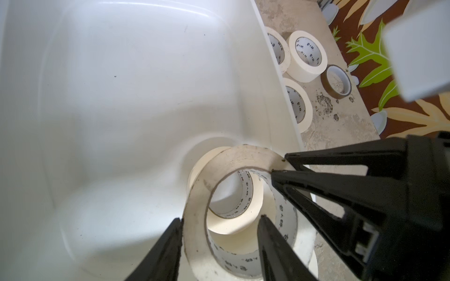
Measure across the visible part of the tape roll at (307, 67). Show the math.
Real size ≈ 12.3 cm
Edge pixels: (307, 32), (307, 82)
Size in the image = 82 − 32 = 50 px
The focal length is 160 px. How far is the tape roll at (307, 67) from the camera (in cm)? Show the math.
Depth = focal length × real size / size in the image = 160 × 12.3 / 50 = 39.4 cm
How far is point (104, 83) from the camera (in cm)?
25.4
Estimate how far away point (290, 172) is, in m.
0.126
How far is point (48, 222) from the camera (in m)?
0.164
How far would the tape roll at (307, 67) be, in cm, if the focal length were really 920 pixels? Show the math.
Depth = focal length × real size / size in the image = 920 × 12.3 / 50 = 226.3 cm
